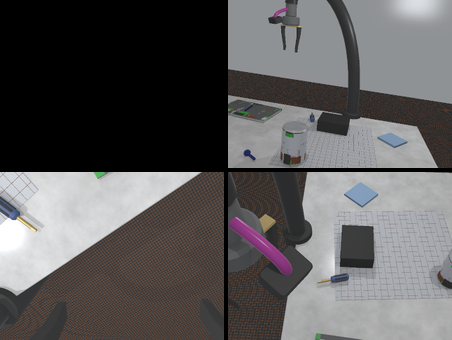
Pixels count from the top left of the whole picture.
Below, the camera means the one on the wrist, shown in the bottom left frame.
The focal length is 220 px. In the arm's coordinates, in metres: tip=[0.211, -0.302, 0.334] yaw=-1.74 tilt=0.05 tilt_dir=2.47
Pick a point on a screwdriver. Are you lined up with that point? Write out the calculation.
Screwdriver: at (8, 210)
Spot straight below the gripper: (131, 216)
Error right in the image ≈ -0.204 m
Error up in the image ≈ 0.016 m
Image right, in the arm's axes = (cos(yaw), sin(yaw)) = (cos(-1.74), sin(-1.74)) = (-0.168, -0.986)
Image up, in the arm's axes = (-sin(yaw), cos(yaw)) = (0.986, -0.168)
Move = error right × image right + error up × image up = -0.204 × (-0.168, -0.986) + 0.016 × (0.986, -0.168) = (0.050, 0.198) m
New position = tip + move = (0.211, -0.302) + (0.050, 0.198) = (0.261, -0.104) m
Distance to move = √(0.050² + 0.198²) = 0.204 m
Lined up (within 0.02 m)? 0.204 ≥ 0.02, so no
